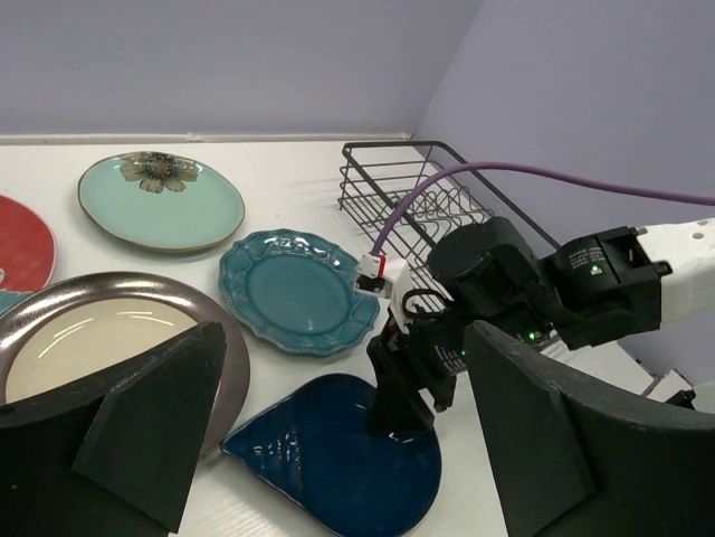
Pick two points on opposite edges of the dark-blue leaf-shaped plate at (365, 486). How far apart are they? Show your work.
True size ≈ 16.8 cm
Edge pixels: (277, 404), (425, 513)
Size in pixels = sqrt((425 - 277)^2 + (513 - 404)^2) = 184 px
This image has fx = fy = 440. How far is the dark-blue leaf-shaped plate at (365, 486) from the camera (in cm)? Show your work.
Distance = focal length * true size / size in pixels = 440 * 16.8 / 184 = 40.2 cm
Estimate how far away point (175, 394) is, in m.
0.109
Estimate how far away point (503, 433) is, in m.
0.109
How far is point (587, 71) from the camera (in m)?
0.767
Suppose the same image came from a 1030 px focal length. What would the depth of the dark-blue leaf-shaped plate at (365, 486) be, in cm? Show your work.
Distance = focal length * true size / size in pixels = 1030 * 16.8 / 184 = 94.0 cm
